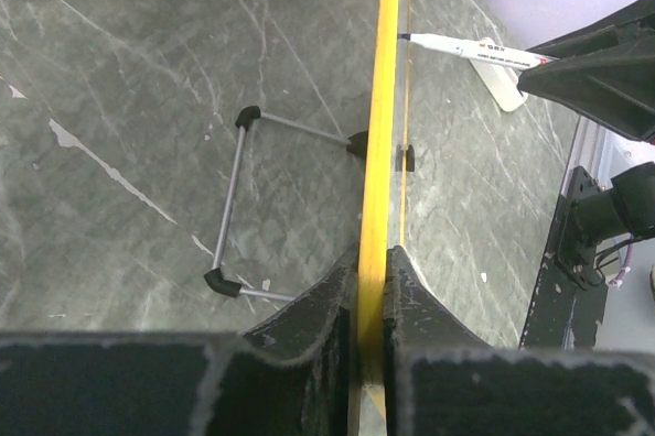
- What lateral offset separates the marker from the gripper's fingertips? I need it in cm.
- About 4.9 centimetres to the right, I think.
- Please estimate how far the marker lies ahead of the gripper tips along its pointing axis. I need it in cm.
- The marker: 14.7 centimetres.
